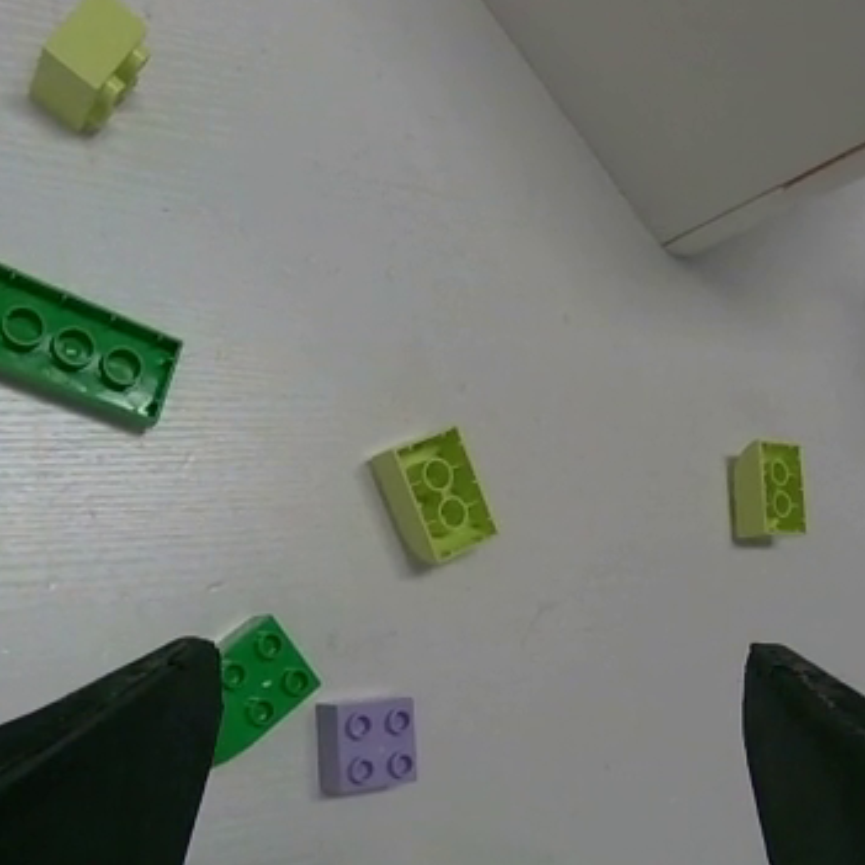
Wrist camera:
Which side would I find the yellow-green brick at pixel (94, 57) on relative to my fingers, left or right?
left
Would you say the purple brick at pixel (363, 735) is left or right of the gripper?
left
